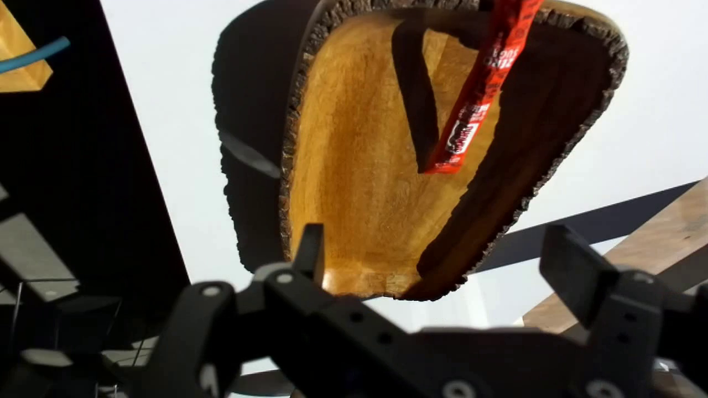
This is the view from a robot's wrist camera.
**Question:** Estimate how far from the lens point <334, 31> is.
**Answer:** approx. 0.255 m

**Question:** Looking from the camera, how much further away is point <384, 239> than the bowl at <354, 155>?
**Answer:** approx. 0.117 m

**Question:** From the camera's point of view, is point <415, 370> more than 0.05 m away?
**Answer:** yep

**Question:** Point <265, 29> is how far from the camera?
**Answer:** approx. 0.312 m

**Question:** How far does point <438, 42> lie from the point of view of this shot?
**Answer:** approx. 0.312 m

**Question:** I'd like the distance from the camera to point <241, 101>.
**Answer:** approx. 0.366 m

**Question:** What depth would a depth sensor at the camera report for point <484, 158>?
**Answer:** approx. 0.417 m

